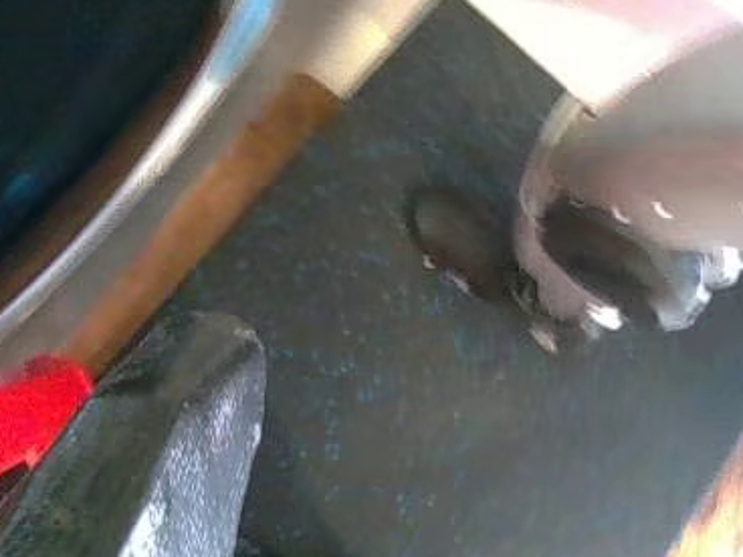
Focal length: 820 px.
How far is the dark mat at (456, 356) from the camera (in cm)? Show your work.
Real span ≈ 48.0 cm
Endpoints: (267, 192), (670, 541)
Apparent span = √((670 - 267)² + (541 - 192)²) = 533 px
Depth = focal length · real span / apparent span = 820 · 48.0 / 533 = 73.8 cm
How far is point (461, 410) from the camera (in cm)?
71.4
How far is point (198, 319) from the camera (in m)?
0.09
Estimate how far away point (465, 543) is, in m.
0.71
